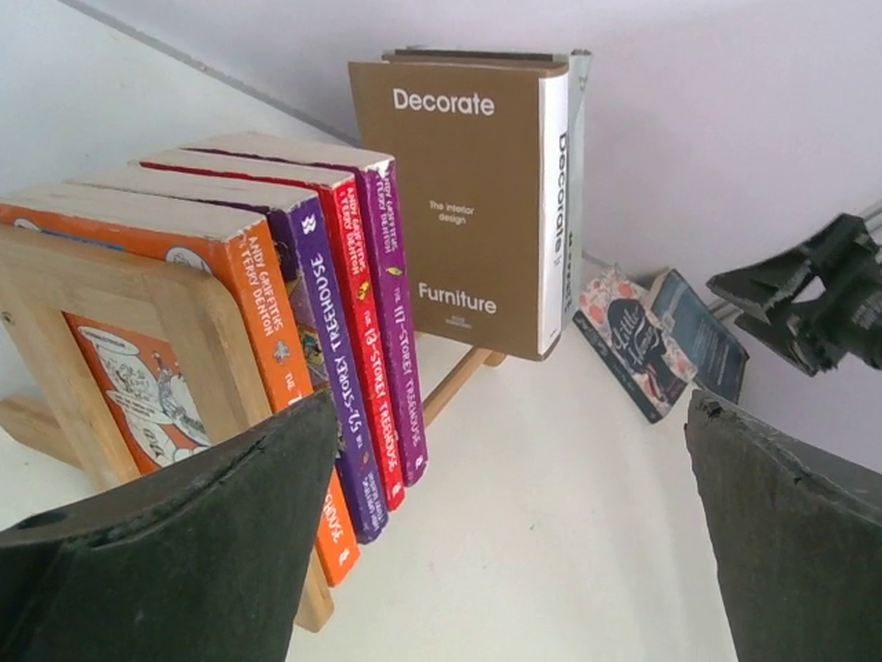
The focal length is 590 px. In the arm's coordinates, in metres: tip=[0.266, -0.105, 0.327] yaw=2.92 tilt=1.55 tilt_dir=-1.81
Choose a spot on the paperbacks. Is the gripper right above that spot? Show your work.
Paperbacks: at (342, 304)
Where the gripper would land: (171, 629)
Error right in the picture ≈ -0.011 m (as if seen from straight overhead; perspective puts the point's pixel right of the landing spot)
Error up in the picture ≈ 0.105 m
Picture right, in the arm's axes = (cos(yaw), sin(yaw)) = (cos(2.92), sin(2.92)) = (-0.976, 0.220)
Picture up, in the arm's axes = (-sin(yaw), cos(yaw)) = (-0.220, -0.976)
Move = error right × picture right + error up × picture up = -0.011 × (-0.976, 0.220) + 0.105 × (-0.220, -0.976) = (-0.012, -0.105) m
Goal = tip + move = (0.266, -0.105) + (-0.012, -0.105) = (0.254, -0.210) m
Distance to move = √((-0.012)² + (-0.105)²) = 0.106 m
Lined up (within 0.02 m)? 0.106 ≥ 0.02, so no
